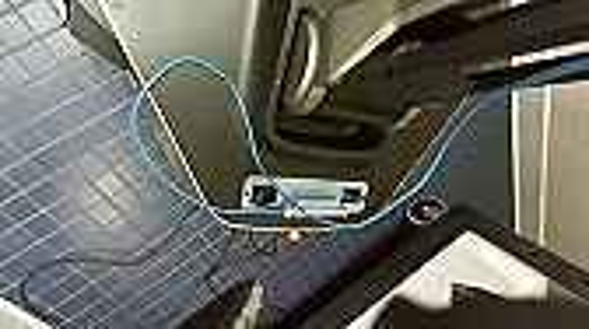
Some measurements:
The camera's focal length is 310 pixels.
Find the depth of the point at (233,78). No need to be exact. 39 centimetres
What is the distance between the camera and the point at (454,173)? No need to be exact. 110 centimetres
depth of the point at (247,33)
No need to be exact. 38 centimetres
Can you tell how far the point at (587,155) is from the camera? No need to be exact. 104 centimetres
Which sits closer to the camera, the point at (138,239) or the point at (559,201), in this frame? the point at (138,239)
